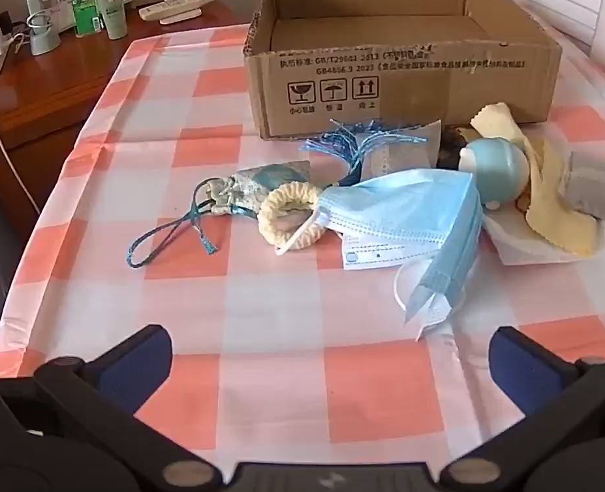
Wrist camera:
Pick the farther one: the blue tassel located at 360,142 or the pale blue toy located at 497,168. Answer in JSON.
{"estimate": "blue tassel"}
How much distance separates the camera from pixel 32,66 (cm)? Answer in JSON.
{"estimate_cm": 68.0}
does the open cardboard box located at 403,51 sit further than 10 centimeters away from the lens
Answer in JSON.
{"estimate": true}
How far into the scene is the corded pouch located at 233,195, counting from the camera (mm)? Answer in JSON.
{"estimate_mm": 317}
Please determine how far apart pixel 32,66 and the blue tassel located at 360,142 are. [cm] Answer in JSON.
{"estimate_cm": 62.9}
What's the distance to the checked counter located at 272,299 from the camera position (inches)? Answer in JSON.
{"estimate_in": 11.0}
